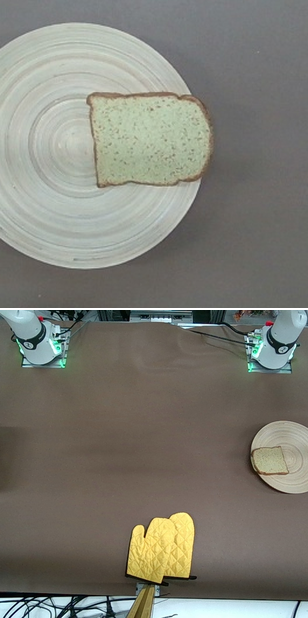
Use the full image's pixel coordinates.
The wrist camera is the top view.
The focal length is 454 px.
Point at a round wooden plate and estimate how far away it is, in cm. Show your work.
Position in the image: (32, 149)
Edges: (60, 25), (88, 268)
Span in pixels = √((88 − 60)² + (268 − 25)²) = 245 px
Real span ≈ 29.9 cm
Depth = focal length × real span / span in pixels = 454 × 29.9 / 245 = 55.4 cm
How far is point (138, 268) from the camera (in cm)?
61.4
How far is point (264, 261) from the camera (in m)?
0.60
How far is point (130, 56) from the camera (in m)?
0.52
